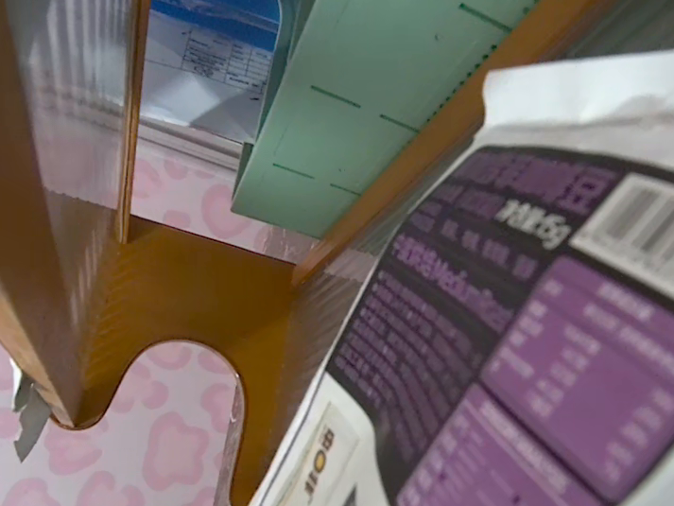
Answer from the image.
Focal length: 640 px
How far off is pixel 277,352 from whoever took this picture?
[A] 497 mm
[B] 1002 mm
-> A
How far off is pixel 531,302 from whoever took this picture?
[A] 250 mm
[B] 81 mm
[C] 46 mm
[D] 142 mm
-> B
How far off is pixel 641,67 from whoever took this picture?
[A] 410 mm
[B] 189 mm
[C] 40 mm
[D] 88 mm
-> D
How far off is pixel 511,395 from whoever took this picture?
[A] 136 mm
[B] 77 mm
-> B
